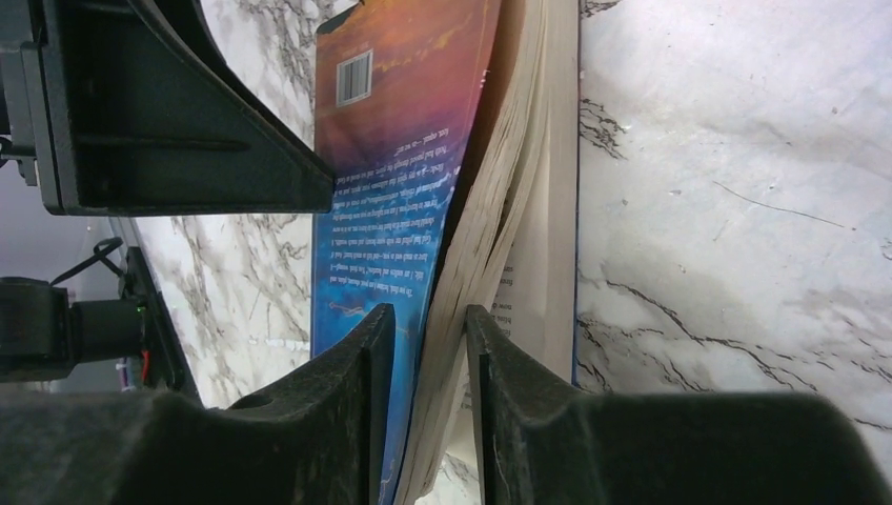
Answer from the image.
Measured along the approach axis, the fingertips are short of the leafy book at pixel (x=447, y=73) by 81 millimetres.
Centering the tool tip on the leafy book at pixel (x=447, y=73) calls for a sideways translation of 7 millimetres to the right.
